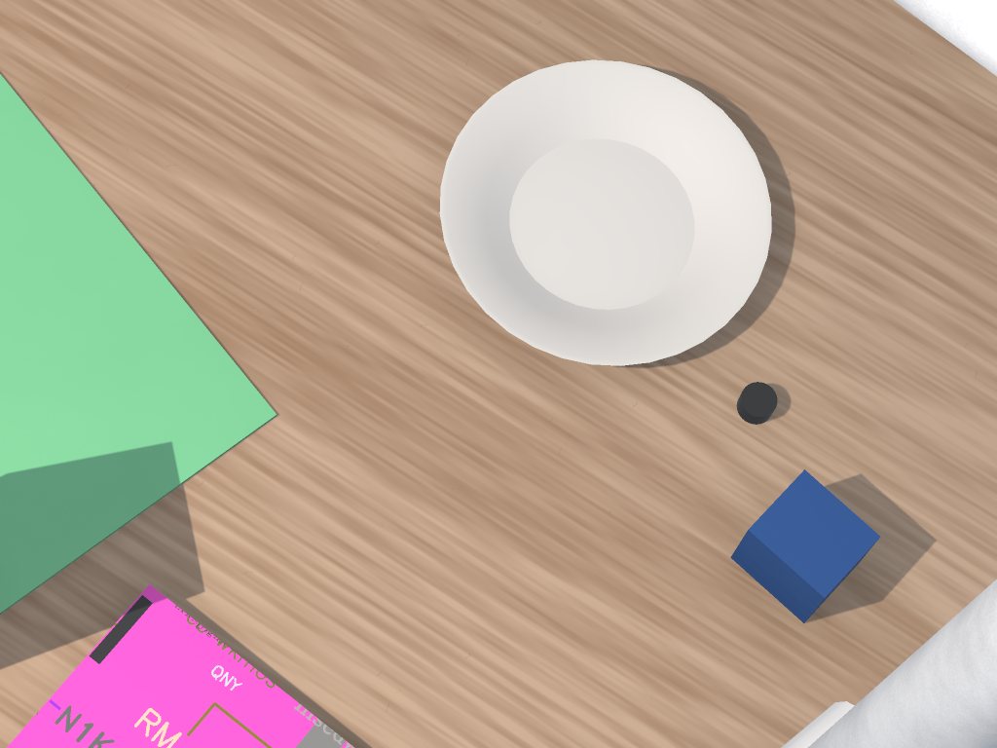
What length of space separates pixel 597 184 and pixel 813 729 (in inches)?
13.83

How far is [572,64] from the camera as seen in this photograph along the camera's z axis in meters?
1.264

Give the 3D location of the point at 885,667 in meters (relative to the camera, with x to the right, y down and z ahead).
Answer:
(0.192, 0.146, 1.186)

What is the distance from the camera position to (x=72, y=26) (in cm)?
127.1

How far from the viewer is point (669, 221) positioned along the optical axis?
1256 mm

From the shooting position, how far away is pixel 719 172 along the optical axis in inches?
49.56

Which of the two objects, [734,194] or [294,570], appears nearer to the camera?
[294,570]

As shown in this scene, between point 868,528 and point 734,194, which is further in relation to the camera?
point 734,194

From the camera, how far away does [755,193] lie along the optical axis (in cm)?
124.9

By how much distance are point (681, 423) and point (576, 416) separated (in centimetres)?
5.4

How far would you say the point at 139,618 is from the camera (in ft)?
3.768

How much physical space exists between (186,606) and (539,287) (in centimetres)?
24.5

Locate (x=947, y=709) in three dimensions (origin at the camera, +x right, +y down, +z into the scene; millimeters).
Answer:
(147, 110, 784)

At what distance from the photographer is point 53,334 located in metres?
1.207

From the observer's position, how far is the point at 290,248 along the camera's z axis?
123.7cm

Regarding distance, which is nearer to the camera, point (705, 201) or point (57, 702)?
point (57, 702)

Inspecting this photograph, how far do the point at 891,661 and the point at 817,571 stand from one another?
0.074 meters
